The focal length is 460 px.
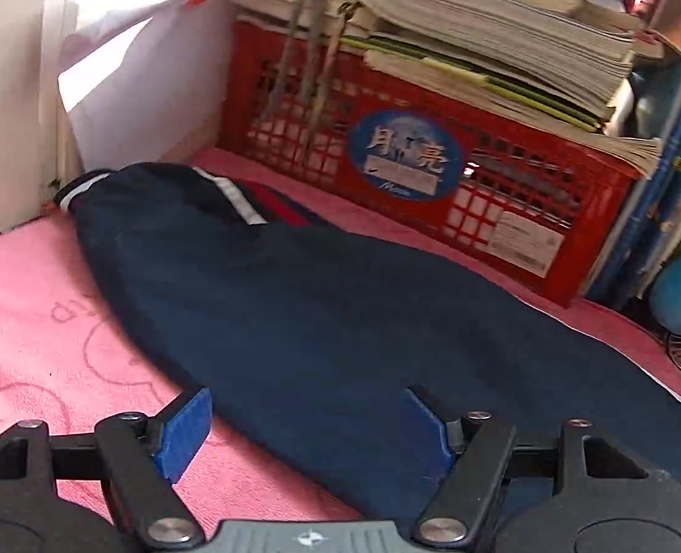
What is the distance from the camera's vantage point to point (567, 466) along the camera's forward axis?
0.072 metres

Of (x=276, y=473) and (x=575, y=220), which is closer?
(x=276, y=473)

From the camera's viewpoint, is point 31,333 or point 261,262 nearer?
point 31,333

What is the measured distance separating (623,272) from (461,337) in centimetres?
21.1

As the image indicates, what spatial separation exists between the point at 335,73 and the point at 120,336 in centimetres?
27.1

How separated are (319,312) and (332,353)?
0.029m

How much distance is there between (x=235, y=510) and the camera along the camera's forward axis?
14.6cm

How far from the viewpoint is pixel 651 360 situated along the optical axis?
31.8 cm

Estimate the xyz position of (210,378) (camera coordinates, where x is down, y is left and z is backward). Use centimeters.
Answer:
(4.3, 5.4, -18.4)

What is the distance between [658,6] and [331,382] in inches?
14.18

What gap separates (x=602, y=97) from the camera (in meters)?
0.246

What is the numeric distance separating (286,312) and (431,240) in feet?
0.597

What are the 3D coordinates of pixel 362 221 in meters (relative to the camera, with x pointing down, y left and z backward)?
(-0.045, -0.018, -0.370)

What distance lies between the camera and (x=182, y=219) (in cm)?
25.6

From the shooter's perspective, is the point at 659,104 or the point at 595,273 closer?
the point at 659,104

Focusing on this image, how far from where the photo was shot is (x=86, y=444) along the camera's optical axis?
80 mm

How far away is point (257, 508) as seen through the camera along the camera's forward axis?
0.493 ft

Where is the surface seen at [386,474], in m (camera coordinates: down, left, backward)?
(0.076, -0.018, -0.165)

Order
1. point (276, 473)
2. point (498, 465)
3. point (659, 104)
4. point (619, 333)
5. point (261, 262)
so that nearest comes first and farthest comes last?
point (498, 465), point (276, 473), point (261, 262), point (659, 104), point (619, 333)

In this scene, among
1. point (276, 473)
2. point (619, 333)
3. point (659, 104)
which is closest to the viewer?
point (276, 473)

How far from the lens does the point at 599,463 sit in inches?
3.06

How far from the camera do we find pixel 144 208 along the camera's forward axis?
250 mm

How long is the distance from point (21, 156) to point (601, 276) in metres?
0.458
